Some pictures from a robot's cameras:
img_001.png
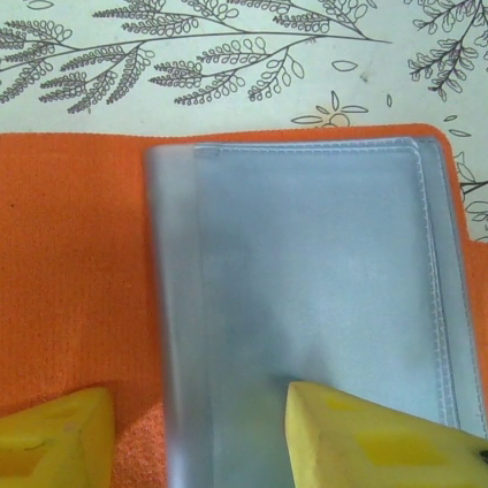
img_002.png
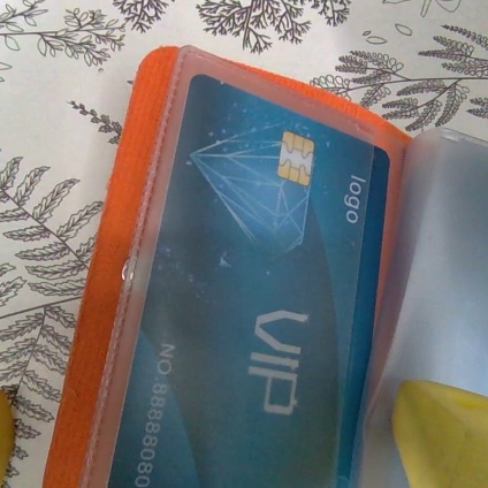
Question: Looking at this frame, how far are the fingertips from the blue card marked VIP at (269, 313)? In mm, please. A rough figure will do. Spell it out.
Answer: Twenty-five millimetres

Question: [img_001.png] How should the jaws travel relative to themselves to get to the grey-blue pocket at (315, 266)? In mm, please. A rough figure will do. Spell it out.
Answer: Twenty-five millimetres to the right, twenty-four millimetres up and seventeen millimetres forward

